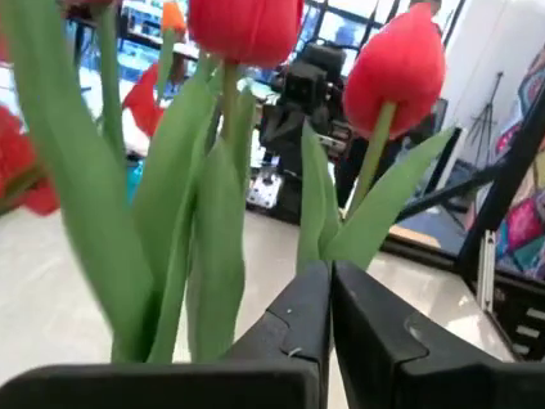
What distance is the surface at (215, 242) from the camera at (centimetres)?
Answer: 11.4 centimetres
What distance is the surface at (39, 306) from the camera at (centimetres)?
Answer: 41.8 centimetres
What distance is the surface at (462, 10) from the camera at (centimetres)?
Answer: 450.1 centimetres
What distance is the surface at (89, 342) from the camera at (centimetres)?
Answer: 39.4 centimetres
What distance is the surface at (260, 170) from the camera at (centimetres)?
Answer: 88.6 centimetres
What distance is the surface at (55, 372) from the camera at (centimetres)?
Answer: 3.6 centimetres
